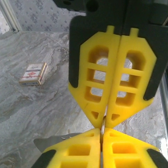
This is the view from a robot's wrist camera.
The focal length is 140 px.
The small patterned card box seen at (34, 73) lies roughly 38 centimetres from the fingertips.
